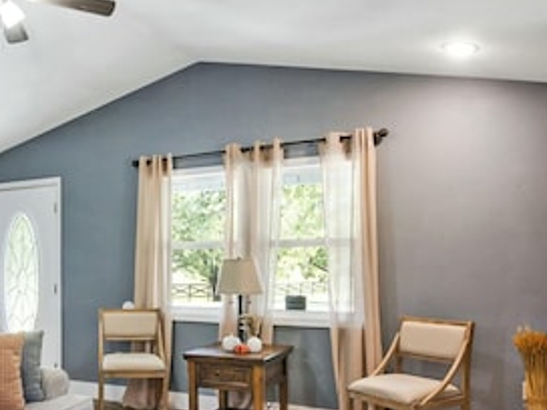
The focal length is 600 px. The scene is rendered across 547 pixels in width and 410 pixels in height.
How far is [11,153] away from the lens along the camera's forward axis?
5676 mm

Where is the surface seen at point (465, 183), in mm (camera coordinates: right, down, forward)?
(1243, -113, 4487)

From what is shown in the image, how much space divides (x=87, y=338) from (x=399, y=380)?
9.13ft

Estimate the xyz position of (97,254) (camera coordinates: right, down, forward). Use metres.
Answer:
(-1.61, 0.44, 5.25)

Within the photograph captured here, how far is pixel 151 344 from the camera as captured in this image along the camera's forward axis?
487 cm

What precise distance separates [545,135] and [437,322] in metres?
1.38

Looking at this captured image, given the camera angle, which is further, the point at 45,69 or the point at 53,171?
the point at 53,171

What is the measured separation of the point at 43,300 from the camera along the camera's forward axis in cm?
538

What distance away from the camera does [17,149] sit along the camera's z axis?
5654mm

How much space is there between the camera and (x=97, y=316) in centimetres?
518

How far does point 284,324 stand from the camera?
4.69m

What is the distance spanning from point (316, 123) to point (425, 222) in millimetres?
1072

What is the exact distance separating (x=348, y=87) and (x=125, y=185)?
78.9 inches

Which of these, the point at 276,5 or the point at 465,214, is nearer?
the point at 276,5

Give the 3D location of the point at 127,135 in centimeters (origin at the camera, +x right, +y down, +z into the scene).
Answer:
(-131, -62, 528)

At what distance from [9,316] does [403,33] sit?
4.30 meters

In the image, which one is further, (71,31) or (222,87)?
(222,87)

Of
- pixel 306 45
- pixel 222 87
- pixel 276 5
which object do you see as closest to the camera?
pixel 276 5

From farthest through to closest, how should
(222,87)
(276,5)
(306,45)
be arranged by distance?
1. (222,87)
2. (306,45)
3. (276,5)

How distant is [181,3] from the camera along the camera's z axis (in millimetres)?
3762

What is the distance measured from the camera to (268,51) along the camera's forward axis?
4.55 metres

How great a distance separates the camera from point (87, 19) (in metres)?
3.99

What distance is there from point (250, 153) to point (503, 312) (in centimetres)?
209
